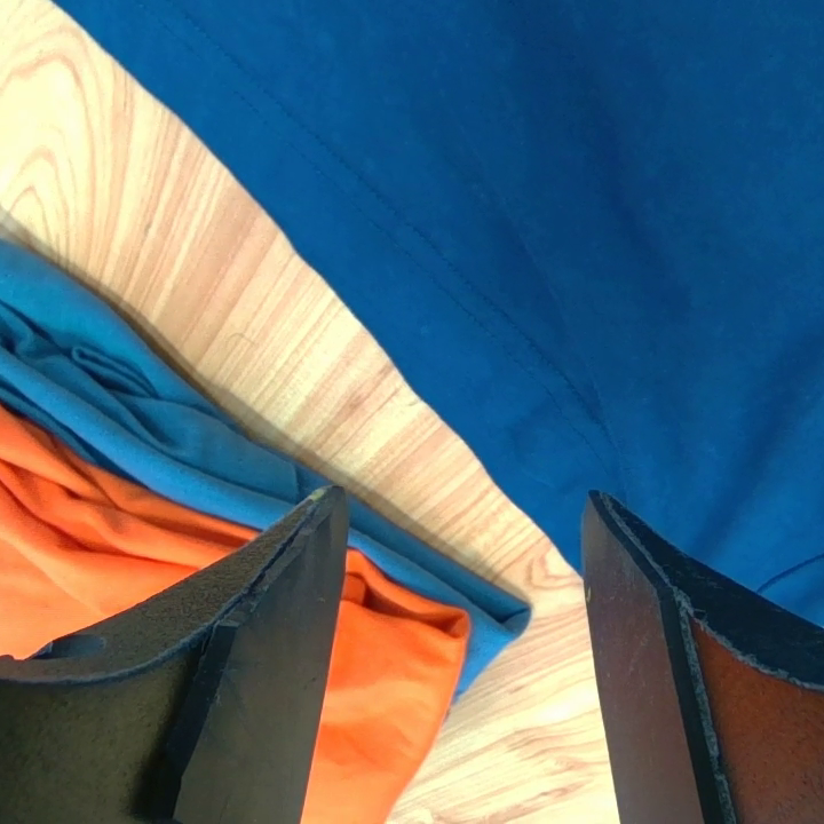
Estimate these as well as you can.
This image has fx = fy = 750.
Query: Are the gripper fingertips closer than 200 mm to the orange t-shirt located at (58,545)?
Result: yes
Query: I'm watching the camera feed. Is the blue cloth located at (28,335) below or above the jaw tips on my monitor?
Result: above
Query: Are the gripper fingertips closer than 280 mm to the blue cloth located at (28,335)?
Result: yes
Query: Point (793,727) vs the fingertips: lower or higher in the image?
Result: lower
